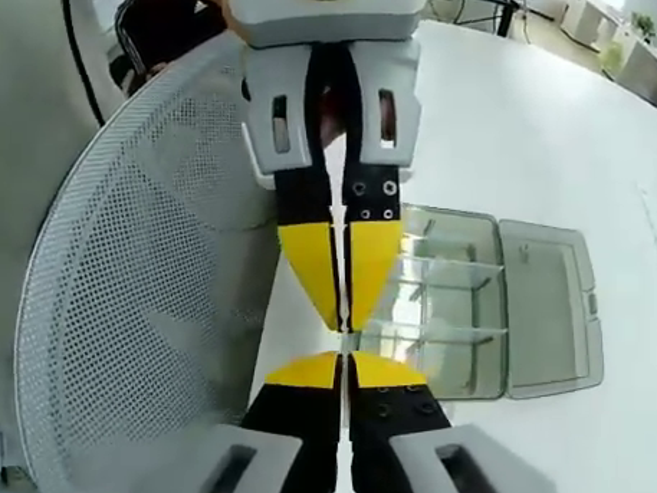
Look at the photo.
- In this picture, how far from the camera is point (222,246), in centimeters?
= 27.3
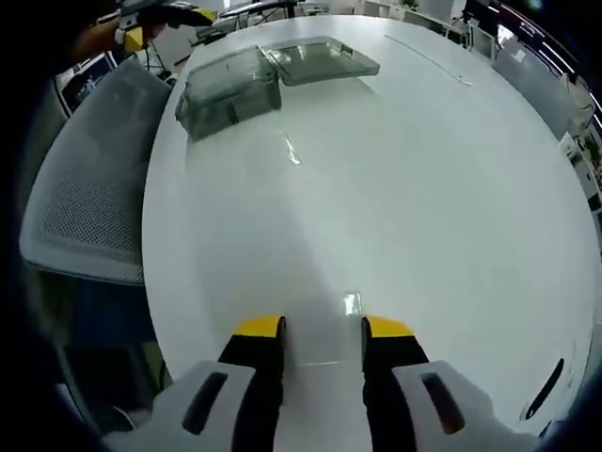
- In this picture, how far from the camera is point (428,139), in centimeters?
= 17.4
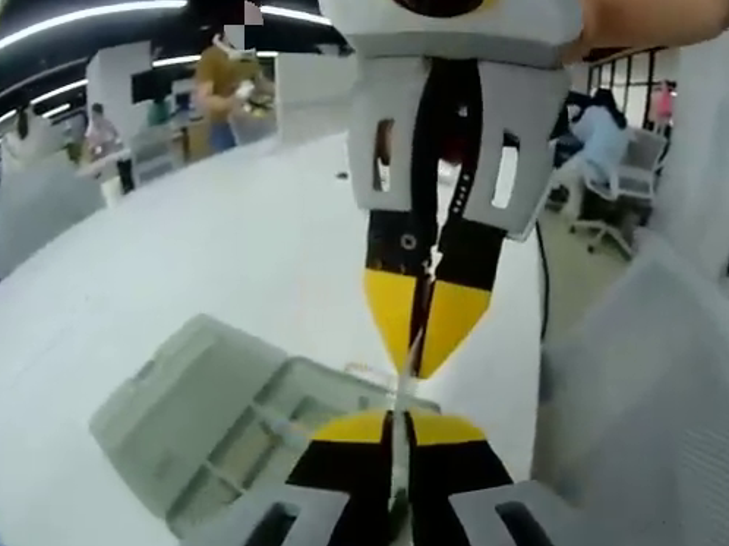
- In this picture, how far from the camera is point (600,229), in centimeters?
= 226.8
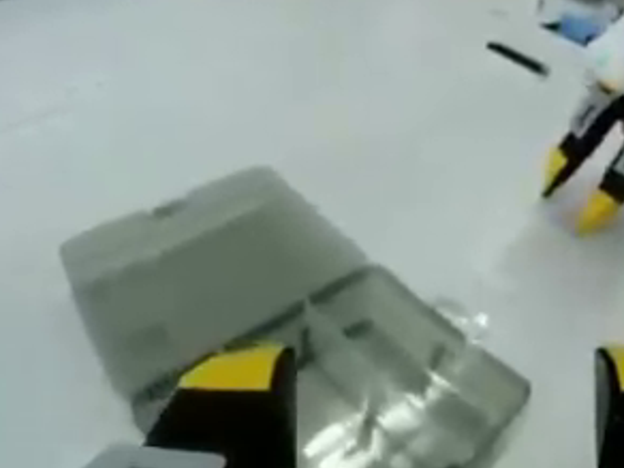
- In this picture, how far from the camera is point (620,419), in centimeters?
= 6.7
